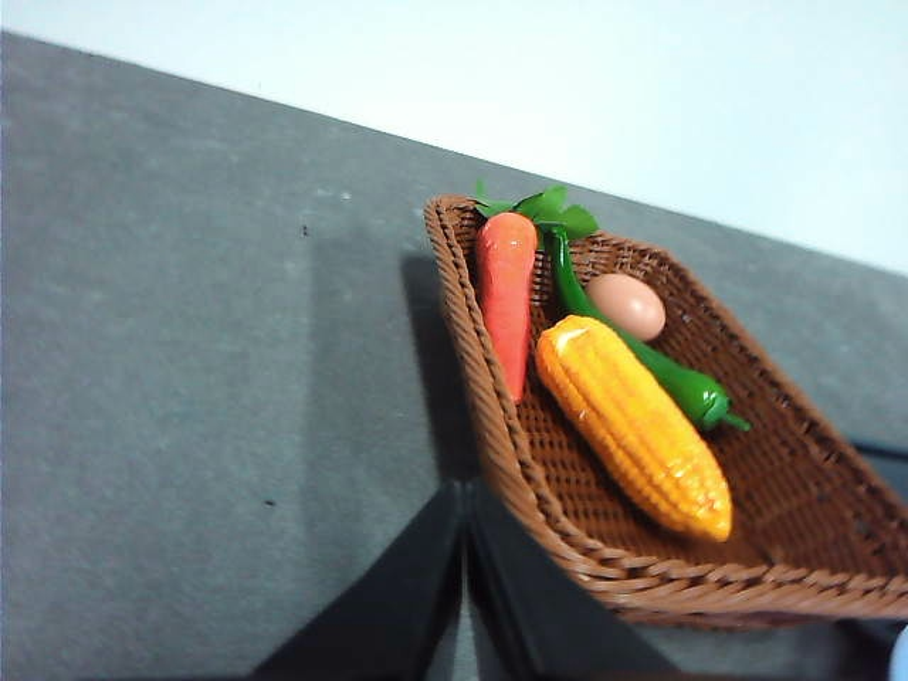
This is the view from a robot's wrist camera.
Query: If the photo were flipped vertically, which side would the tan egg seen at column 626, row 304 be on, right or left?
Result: right
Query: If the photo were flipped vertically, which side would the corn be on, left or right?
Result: right
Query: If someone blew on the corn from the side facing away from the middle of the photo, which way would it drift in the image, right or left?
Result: left
